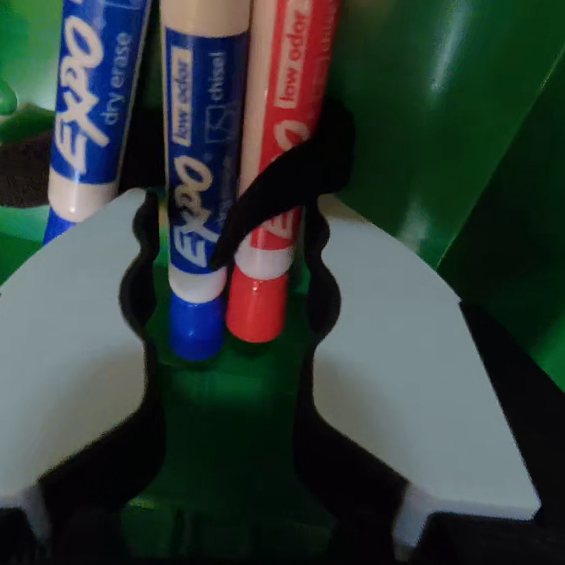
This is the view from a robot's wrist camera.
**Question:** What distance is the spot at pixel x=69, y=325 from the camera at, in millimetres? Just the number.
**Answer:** 85

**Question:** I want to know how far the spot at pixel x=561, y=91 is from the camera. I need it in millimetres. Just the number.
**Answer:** 125

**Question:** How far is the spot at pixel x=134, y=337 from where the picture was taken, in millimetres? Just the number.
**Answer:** 83

